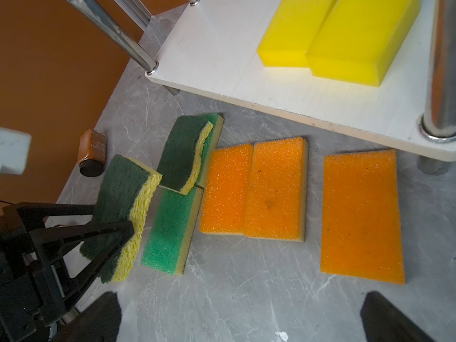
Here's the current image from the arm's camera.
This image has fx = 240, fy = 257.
(1) teleop check: sideways distance from claw to the light-green-topped sponge @ (167, 247)? A rough figure will do.
Solution: Something like 0.11 meters left.
(2) find the forward offset of the light-green-topped sponge @ (167, 247) from the fingertips along the gripper's axis
A rough figure will do.
Solution: Estimated 0.20 meters.
